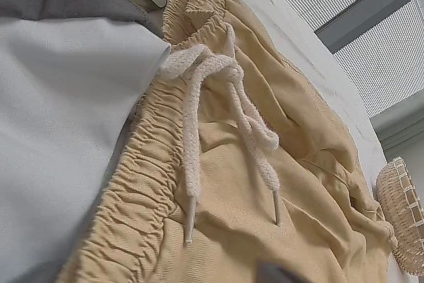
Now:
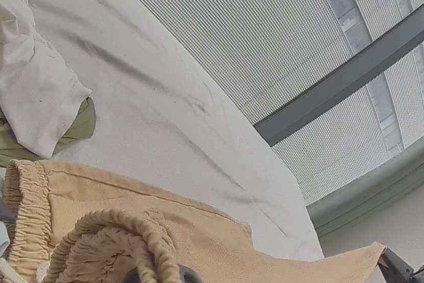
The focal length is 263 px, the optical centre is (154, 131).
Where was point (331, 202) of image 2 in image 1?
[386, 119]
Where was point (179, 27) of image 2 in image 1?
out of view
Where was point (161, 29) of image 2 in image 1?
out of view
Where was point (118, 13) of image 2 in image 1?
out of view
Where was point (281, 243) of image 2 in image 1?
[361, 142]
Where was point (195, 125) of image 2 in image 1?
[273, 13]
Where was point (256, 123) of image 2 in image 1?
[315, 31]
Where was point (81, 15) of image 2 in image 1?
out of view
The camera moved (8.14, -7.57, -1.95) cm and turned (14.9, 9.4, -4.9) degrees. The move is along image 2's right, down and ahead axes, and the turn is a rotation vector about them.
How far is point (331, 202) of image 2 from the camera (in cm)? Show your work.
In image 1: (386, 119)
Lens distortion: too large to triangulate
Estimated depth ~ 152.0 cm
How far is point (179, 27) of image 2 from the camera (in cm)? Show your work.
In image 1: out of view, so can't triangulate
Estimated depth ~ 115.9 cm
